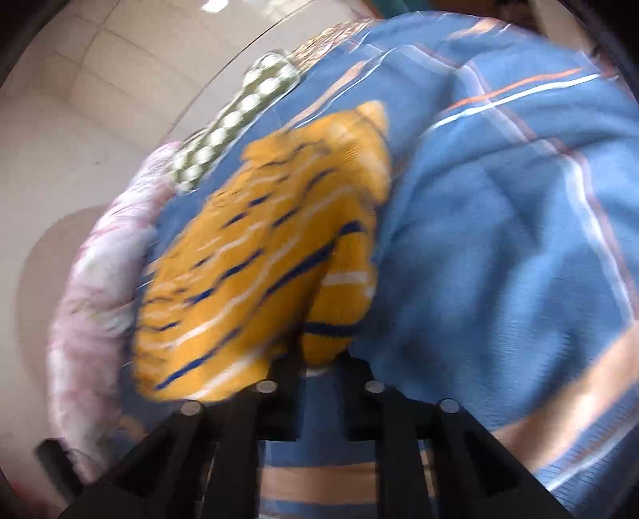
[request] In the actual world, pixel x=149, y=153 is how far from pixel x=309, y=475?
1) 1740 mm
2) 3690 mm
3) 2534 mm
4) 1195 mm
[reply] 3
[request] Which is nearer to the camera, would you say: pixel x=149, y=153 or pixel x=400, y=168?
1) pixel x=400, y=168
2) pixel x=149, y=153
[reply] 1
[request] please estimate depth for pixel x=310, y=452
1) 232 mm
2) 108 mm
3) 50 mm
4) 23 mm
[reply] 2
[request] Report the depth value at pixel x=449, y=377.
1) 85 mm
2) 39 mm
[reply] 1
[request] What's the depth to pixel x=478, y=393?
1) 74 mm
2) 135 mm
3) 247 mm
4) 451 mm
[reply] 1
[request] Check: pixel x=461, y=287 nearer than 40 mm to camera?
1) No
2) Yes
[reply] 1
